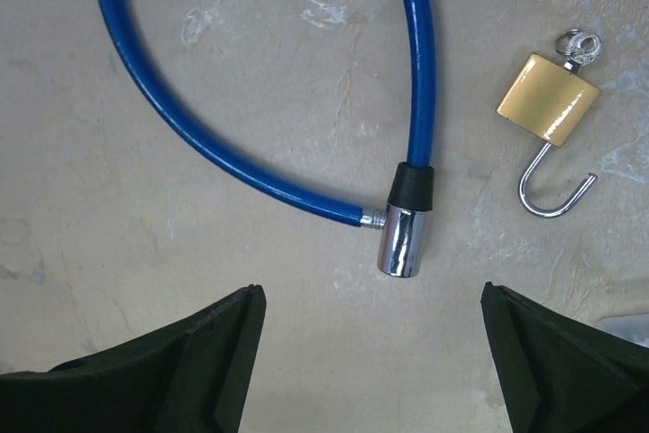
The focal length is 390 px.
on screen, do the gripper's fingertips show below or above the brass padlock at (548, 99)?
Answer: Below.
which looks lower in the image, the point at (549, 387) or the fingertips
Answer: The point at (549, 387).
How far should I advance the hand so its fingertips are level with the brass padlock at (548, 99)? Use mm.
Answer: 84 mm.
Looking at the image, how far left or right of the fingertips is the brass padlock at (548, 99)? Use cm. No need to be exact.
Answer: Right: 8 cm.
